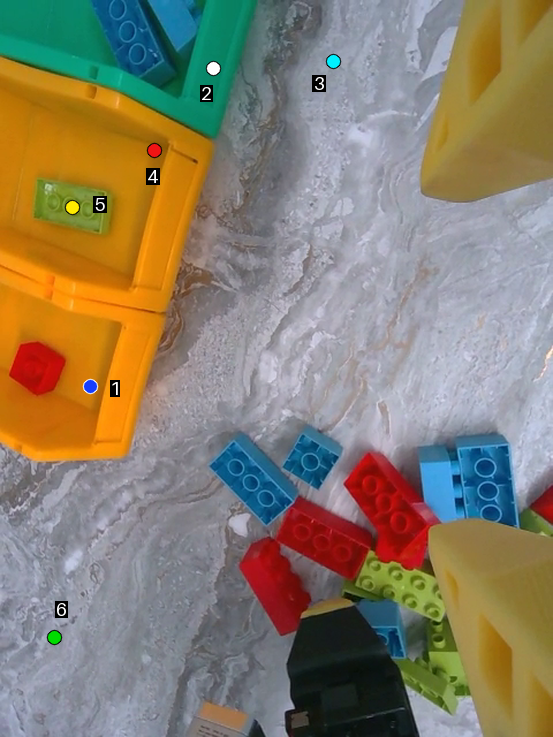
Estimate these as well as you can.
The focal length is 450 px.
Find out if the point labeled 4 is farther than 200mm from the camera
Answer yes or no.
Yes
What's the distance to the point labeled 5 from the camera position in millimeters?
346
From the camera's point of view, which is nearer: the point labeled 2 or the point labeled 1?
point labeled 2
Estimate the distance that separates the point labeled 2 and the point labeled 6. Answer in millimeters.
518
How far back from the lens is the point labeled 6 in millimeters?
444
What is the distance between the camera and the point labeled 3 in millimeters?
292
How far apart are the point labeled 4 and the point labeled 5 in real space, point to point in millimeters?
80
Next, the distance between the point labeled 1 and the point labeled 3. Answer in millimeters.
304
